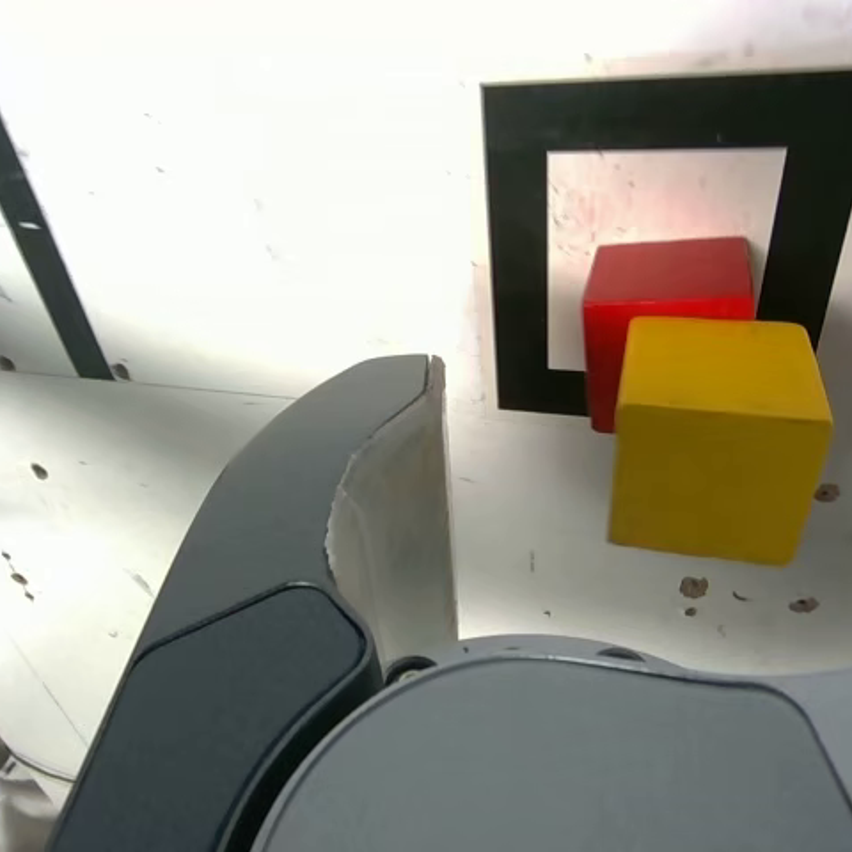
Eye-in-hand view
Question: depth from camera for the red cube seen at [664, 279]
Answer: 17.7 cm.

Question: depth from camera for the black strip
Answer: 25.5 cm.

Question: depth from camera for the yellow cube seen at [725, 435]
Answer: 13.7 cm.

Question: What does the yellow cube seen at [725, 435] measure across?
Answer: 4.0 cm.

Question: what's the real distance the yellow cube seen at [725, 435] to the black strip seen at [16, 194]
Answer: 25.9 cm.

